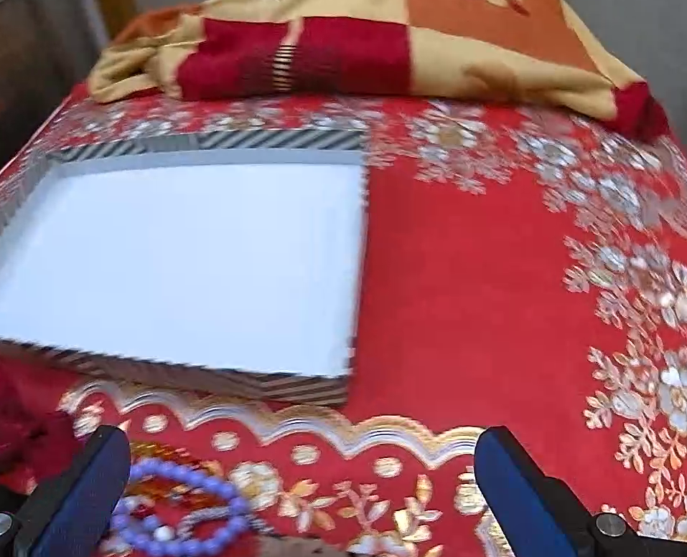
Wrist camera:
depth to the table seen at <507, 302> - 0.287 metres
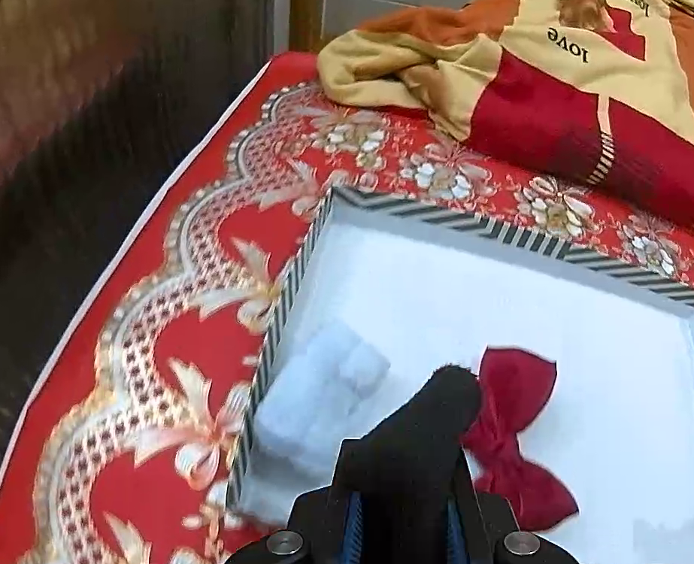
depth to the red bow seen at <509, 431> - 0.236 metres
